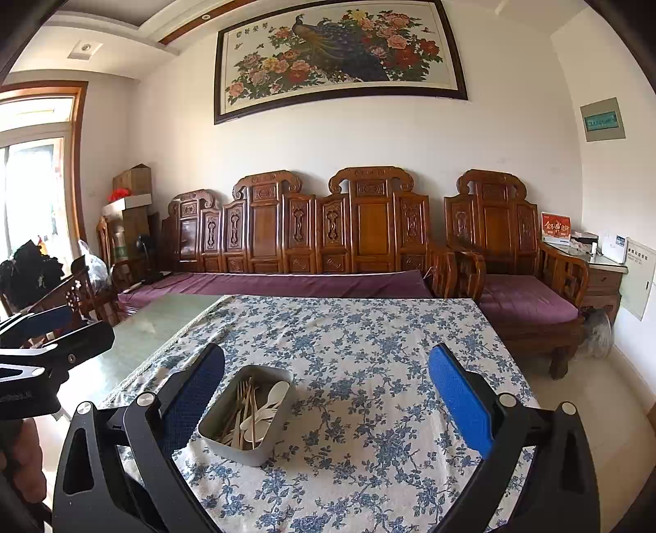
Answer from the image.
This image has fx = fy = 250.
Input: Give me the range from the camera to pixel (189, 345). Answer in meters. Roughly is fine. Digits only.
Output: 0.7
Input: Say the depth of pixel (217, 194). Answer in meters. Roughly is fine. Digits only.
Output: 1.7
Input: Given pixel (259, 213) and pixel (485, 374), return the one farther from the camera.
Output: pixel (259, 213)
Input: From the camera, how far is pixel (538, 266)? Answer in meters. Roughly is fine. Digits only.
Output: 1.2
Input: Compute the norm of the vector from pixel (538, 266) to pixel (399, 91). Answer in meters. Roughly is fine. Digits only.
Output: 1.4
